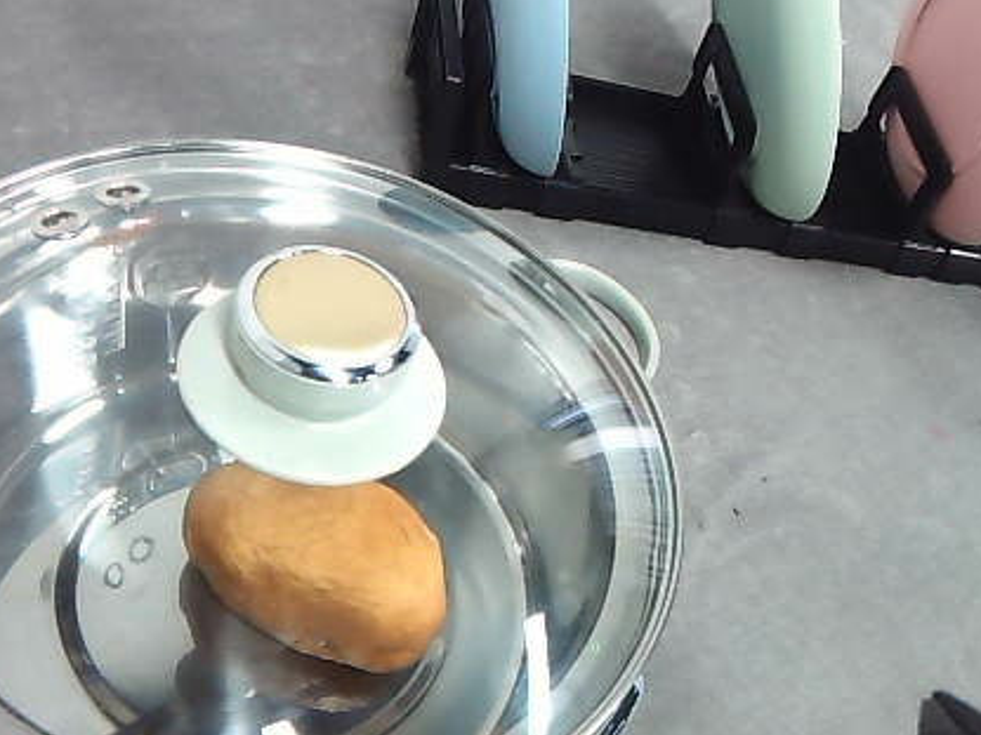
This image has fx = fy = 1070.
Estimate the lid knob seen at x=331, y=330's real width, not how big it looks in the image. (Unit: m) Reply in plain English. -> To fit around the lid knob seen at x=331, y=330, the fingers should spread 0.061 m.
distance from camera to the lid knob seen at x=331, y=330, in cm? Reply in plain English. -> Looking through the camera, the lid knob seen at x=331, y=330 is about 27.0 cm away.
